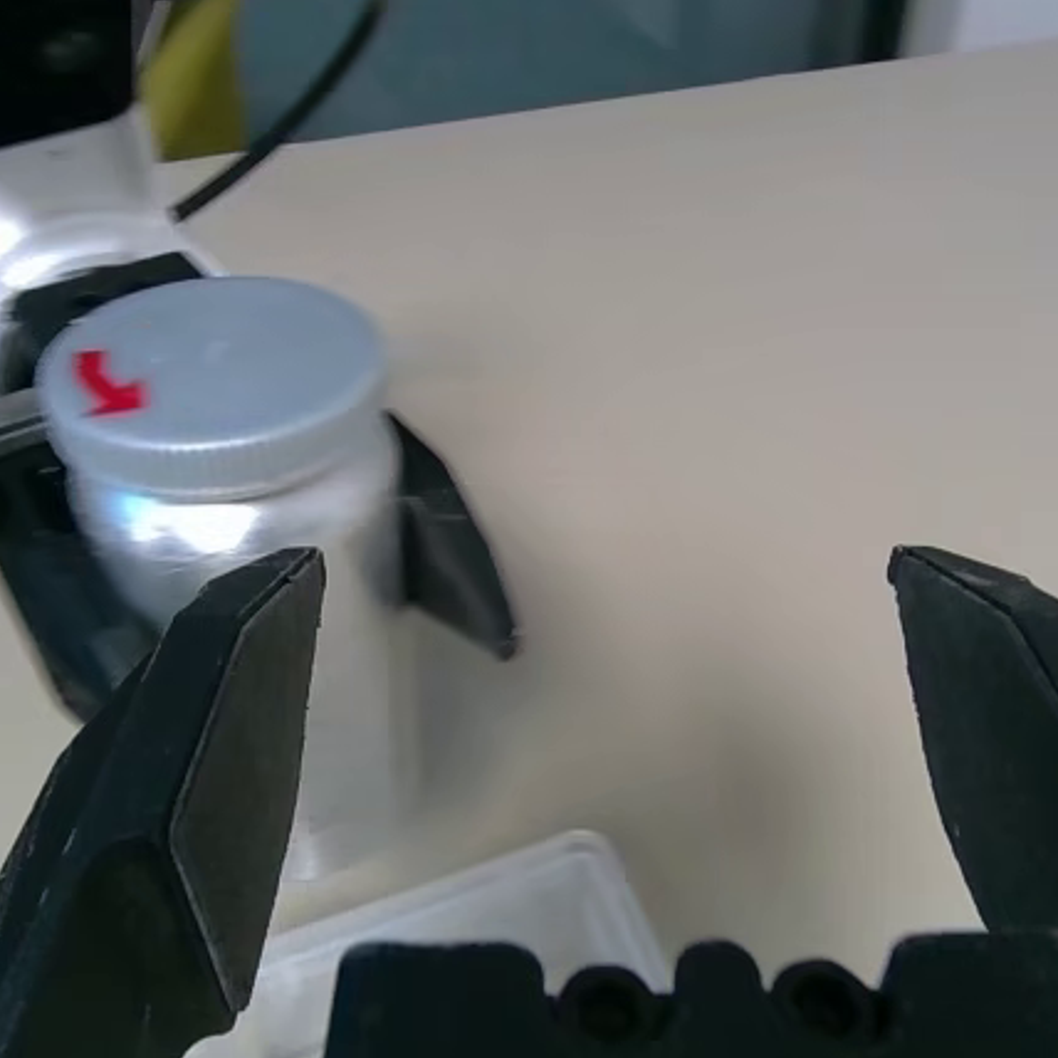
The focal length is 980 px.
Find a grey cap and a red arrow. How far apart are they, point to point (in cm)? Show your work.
Grey cap: pixel (258, 354), depth ≈ 16.1 cm
Red arrow: pixel (97, 389), depth ≈ 15.3 cm
Offset in the image plane ≈ 2.4 cm
Depth offset = 16.1 − 15.3 = 0.8 cm
Distance = √(offset in the image plane² + depth offset²) = √(2.4² + 0.8²) = 2.5 cm
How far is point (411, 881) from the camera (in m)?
0.271
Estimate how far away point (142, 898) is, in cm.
7.3
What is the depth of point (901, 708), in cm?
30.2
